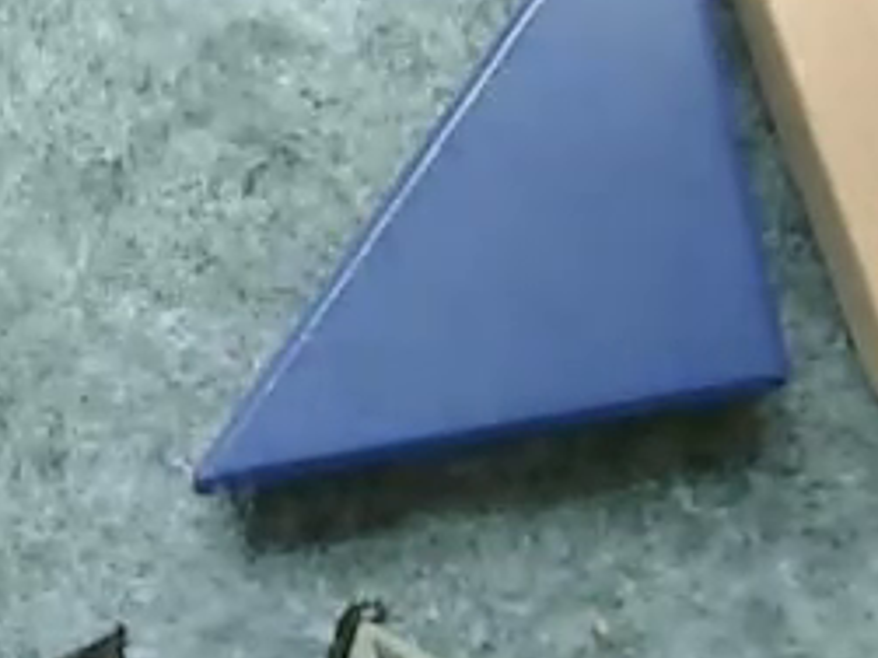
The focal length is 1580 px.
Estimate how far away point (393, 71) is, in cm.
13.8
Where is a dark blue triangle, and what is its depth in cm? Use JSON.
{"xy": [550, 243], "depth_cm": 12.6}
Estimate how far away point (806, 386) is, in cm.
13.1
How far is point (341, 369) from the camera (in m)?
0.13
